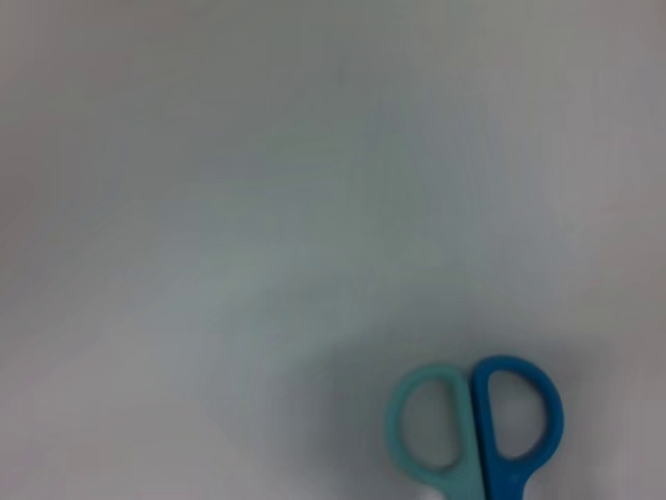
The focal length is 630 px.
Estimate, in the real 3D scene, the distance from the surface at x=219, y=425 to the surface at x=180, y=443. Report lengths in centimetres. 1.2cm
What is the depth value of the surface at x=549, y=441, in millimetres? 183mm
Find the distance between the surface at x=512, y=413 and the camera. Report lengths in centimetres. 18.8cm
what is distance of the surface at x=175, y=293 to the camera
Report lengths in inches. 7.6in
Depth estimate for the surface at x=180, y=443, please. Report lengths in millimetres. 187mm
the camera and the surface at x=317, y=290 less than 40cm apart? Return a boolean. true
